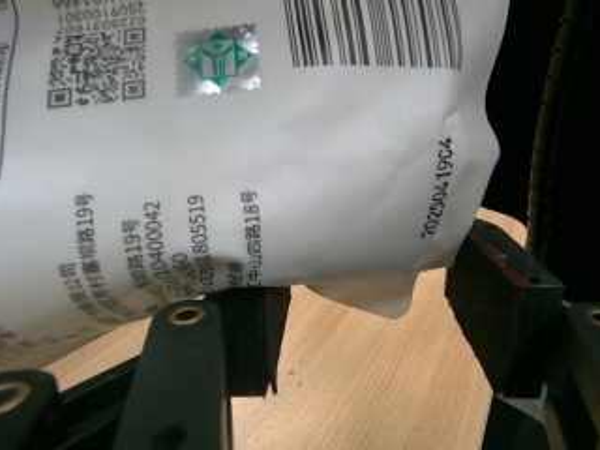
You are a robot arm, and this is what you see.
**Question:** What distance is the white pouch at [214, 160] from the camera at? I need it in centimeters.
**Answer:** Somewhere near 6.2 cm.

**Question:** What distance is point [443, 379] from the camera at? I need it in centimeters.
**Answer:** Somewhere near 21.3 cm.

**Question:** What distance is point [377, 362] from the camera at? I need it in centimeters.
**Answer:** Somewhere near 22.0 cm.

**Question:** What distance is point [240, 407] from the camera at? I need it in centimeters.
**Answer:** Somewhere near 19.2 cm.

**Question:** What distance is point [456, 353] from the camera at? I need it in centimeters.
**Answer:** Somewhere near 23.0 cm.

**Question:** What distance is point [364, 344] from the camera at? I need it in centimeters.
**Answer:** Somewhere near 23.1 cm.

